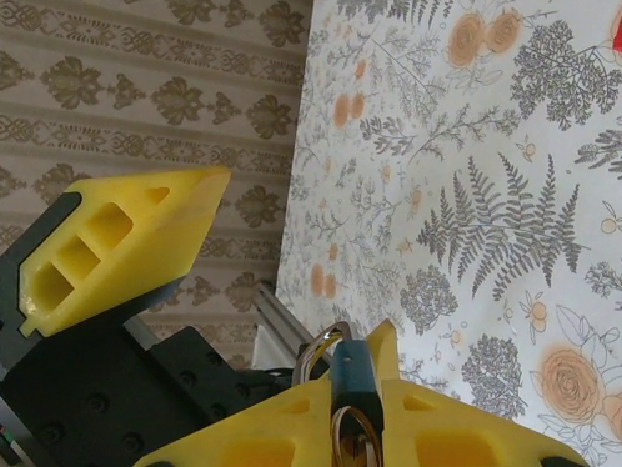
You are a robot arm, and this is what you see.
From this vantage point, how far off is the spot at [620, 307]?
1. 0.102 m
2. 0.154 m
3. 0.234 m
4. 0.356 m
3. 0.234 m
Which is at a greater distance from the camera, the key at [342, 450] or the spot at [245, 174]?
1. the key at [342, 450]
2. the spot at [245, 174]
2. the spot at [245, 174]
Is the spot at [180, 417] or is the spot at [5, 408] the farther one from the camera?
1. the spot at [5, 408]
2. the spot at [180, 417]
2. the spot at [180, 417]
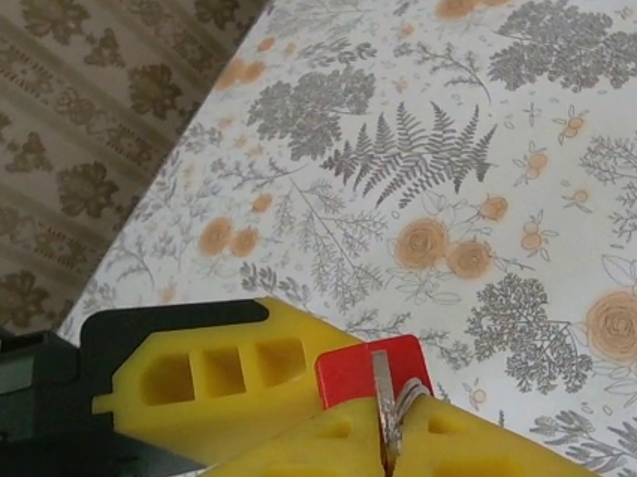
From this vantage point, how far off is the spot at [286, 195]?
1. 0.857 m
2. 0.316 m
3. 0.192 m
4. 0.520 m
4. 0.520 m
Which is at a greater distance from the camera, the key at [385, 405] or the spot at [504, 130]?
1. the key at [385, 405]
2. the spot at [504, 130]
2. the spot at [504, 130]
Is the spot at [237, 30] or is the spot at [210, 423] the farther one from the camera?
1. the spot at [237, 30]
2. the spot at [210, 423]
1. the spot at [237, 30]
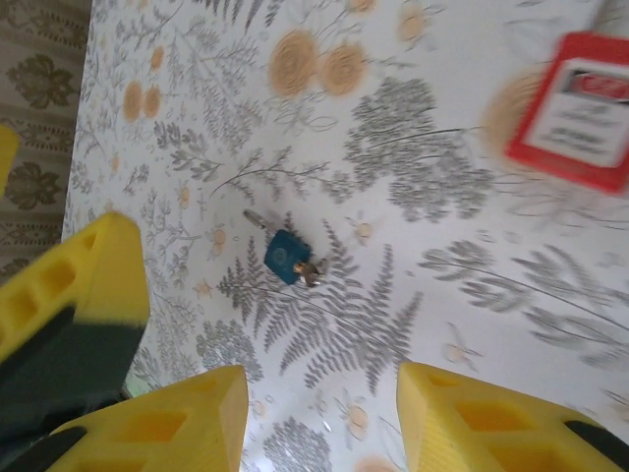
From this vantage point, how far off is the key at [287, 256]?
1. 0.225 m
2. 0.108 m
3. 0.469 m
1. 0.225 m
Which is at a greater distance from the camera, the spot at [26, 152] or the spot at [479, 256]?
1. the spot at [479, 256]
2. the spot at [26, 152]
2. the spot at [26, 152]
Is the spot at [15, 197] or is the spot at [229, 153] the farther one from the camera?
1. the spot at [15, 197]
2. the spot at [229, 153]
1. the spot at [15, 197]
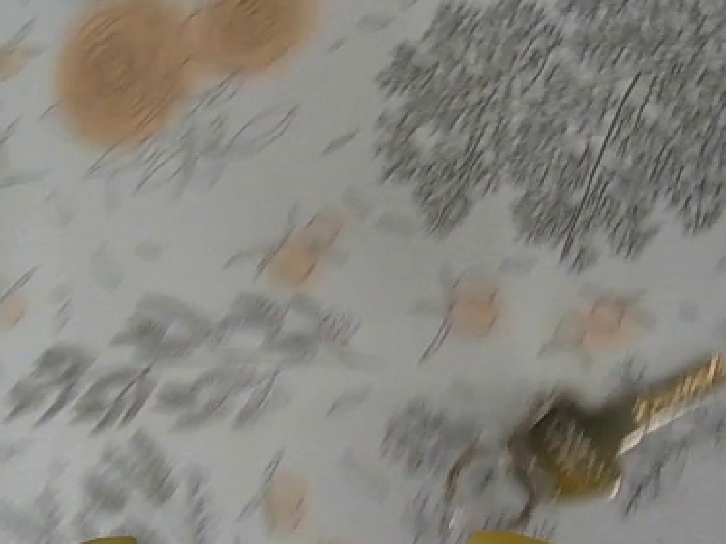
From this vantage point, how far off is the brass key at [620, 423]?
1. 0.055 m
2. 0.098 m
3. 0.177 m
3. 0.177 m
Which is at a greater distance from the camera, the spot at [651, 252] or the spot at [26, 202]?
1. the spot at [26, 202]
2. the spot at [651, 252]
1. the spot at [26, 202]
